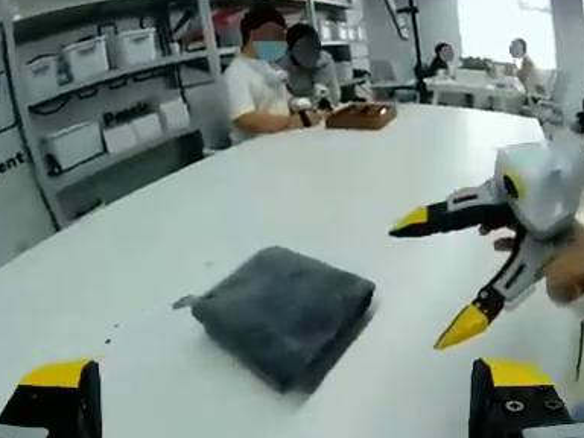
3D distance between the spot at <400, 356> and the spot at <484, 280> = 21.8 centimeters
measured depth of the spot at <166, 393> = 36.0 centimeters
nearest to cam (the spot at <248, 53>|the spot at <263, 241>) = the spot at <263, 241>
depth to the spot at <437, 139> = 134.8 centimeters
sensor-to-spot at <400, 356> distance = 37.1 centimeters
